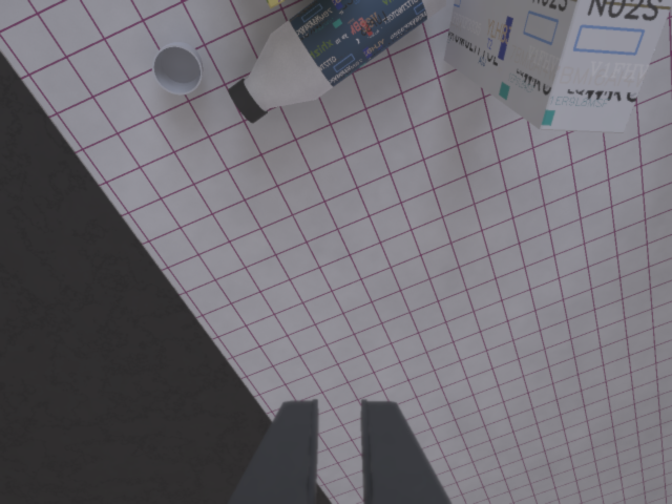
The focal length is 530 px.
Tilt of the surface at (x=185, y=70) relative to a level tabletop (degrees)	0
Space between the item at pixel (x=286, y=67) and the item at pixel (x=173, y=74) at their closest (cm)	2
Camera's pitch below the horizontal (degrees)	57
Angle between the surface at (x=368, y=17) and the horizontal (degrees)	7
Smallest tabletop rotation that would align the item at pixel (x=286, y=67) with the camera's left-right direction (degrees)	34
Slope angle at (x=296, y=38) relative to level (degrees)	43
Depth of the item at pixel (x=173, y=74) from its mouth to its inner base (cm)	2
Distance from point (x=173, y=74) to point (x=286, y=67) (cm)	10
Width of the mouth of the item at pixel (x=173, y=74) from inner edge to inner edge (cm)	3
